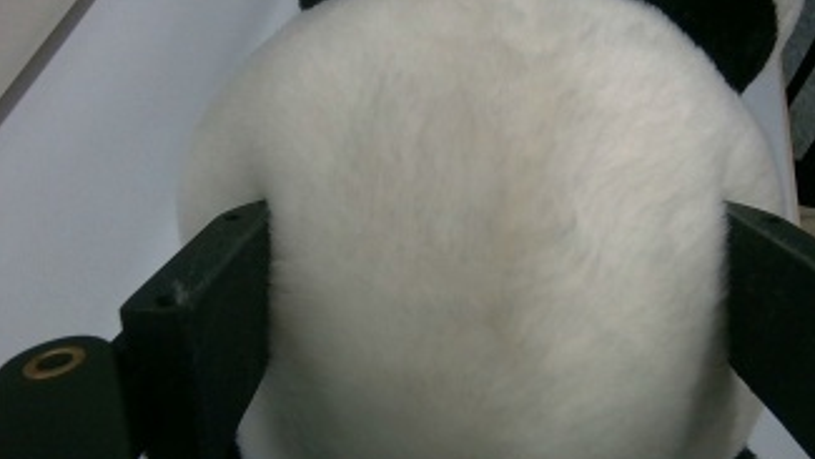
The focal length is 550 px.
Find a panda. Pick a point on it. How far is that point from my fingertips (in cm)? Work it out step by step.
Where the fingertips would meet: pixel (493, 224), depth ≈ 11.2 cm
Panda: pixel (485, 131), depth ≈ 8.2 cm
Forward = object depth - fingertip depth = 8.2 - 11.2 = -3.0 cm
Right of the fingertips ≈ -0.4 cm
Down from the fingertips ≈ -1.6 cm
Straight-line distance = √(forward² + right² + down²) = √((-3.0)² + (-0.4)² + (-1.6)²) = 3.4 cm
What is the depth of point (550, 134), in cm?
8.3
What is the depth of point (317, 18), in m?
0.093
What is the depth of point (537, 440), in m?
0.076
